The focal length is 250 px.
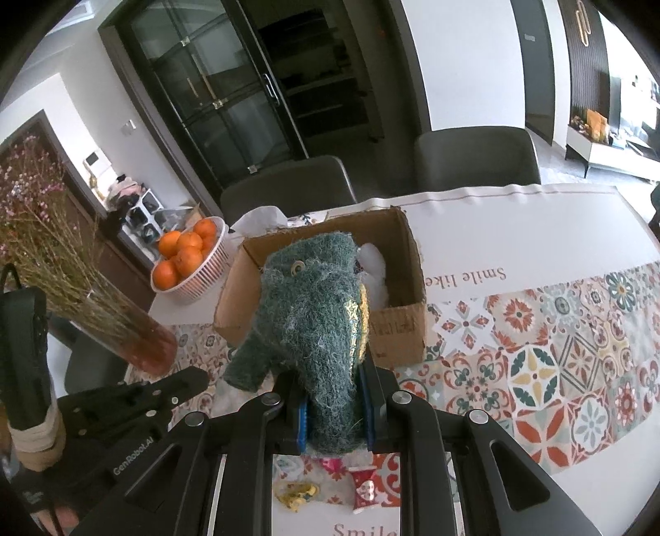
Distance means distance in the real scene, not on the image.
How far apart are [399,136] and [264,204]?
119.2cm

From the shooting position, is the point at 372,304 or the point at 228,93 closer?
the point at 372,304

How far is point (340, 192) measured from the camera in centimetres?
58.1

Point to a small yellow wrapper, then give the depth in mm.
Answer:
[295,493], 241 mm

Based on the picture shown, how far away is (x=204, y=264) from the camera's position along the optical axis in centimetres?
50.5

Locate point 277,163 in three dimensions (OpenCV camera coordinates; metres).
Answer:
(-0.354, -0.760, 1.449)

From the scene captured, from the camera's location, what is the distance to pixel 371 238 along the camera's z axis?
1.099ft

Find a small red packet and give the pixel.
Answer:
(363, 487)

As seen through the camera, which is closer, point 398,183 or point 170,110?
point 170,110

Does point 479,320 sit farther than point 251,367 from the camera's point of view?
Yes

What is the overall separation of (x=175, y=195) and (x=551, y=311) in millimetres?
2029

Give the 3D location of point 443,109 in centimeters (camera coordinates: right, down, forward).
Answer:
(55.9, -89.2, 98.2)

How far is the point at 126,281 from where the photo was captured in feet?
5.152

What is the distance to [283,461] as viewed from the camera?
289 mm

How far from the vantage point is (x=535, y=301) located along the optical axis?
310 mm

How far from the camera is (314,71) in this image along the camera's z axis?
233.3 cm

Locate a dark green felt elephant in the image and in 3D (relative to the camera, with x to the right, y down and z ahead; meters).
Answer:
(314, 318), at (-0.007, 0.012, 0.091)

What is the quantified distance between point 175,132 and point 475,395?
189.9cm

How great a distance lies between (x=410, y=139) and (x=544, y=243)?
131.3 centimetres

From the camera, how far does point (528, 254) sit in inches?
14.25
